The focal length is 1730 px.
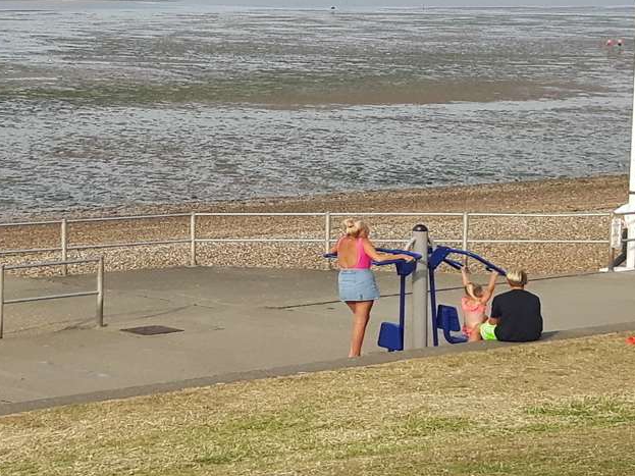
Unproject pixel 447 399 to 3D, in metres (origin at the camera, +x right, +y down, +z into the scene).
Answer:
(0.96, 1.18, 12.83)

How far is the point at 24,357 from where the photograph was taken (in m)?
16.4

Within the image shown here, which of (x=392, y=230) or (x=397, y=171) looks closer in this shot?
(x=392, y=230)

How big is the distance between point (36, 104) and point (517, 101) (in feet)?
61.5

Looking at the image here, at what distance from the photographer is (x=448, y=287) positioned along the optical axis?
21.0 metres

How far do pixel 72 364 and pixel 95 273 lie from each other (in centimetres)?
732

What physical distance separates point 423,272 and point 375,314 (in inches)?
53.1

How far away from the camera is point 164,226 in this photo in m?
35.6

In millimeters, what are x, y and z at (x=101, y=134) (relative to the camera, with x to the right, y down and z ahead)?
(-6789, -3318, 56060)

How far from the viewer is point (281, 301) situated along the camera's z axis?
788 inches

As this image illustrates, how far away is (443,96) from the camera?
71855 mm

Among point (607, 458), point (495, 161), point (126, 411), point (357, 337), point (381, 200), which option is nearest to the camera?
point (607, 458)

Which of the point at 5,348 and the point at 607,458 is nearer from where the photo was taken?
the point at 607,458

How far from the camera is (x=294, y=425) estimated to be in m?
12.1

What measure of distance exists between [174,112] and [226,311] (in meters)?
45.1

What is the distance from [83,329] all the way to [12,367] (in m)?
2.23

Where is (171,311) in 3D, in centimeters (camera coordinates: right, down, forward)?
(-156, 79, 1927)

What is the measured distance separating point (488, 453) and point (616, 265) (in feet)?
42.9

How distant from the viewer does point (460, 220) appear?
34.8 metres

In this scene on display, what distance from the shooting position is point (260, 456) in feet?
36.7

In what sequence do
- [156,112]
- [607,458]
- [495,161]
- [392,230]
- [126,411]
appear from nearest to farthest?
[607,458] → [126,411] → [392,230] → [495,161] → [156,112]

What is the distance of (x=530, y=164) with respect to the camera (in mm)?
48445

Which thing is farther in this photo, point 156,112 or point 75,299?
point 156,112
